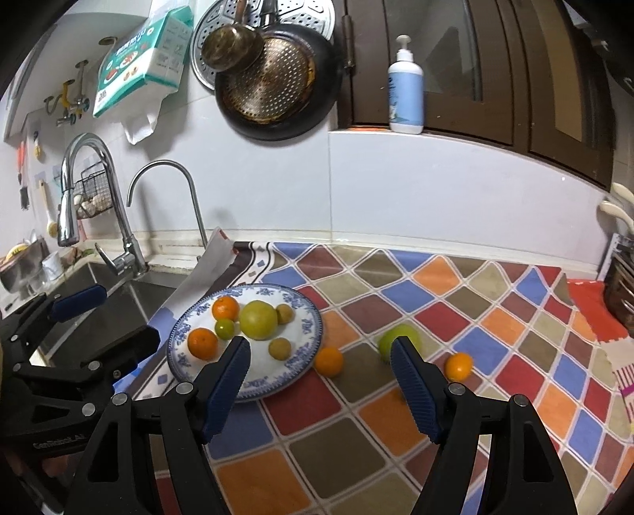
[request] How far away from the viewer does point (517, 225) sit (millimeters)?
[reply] roughly 356 mm
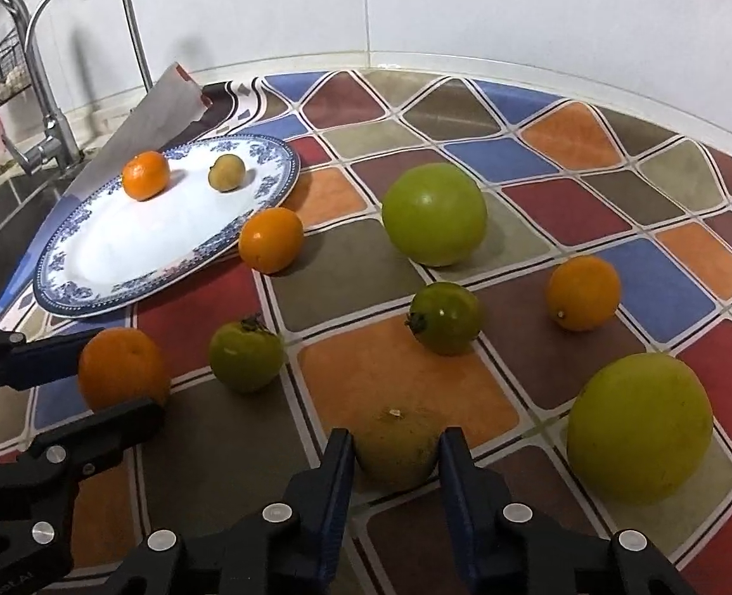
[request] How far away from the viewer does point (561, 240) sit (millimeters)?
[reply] roughly 203 mm
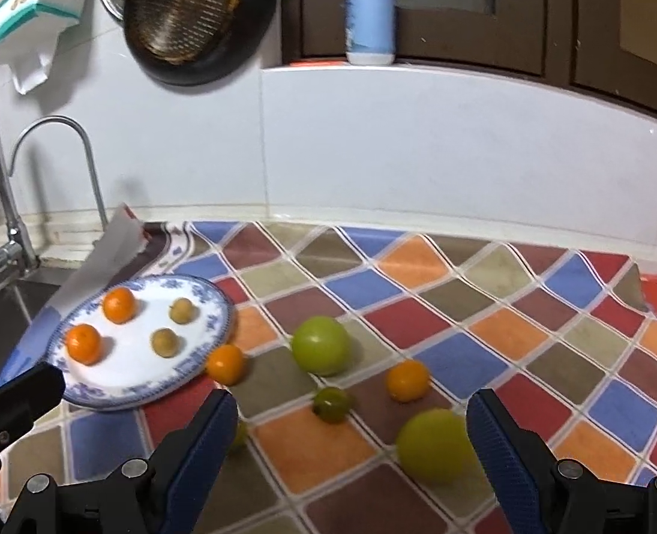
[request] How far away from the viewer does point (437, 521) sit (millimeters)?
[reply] roughly 186 mm
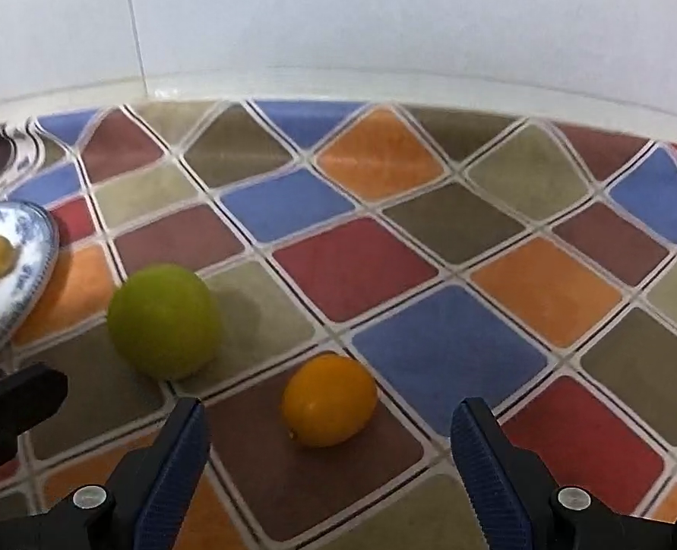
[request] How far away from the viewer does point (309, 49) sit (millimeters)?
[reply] roughly 325 mm
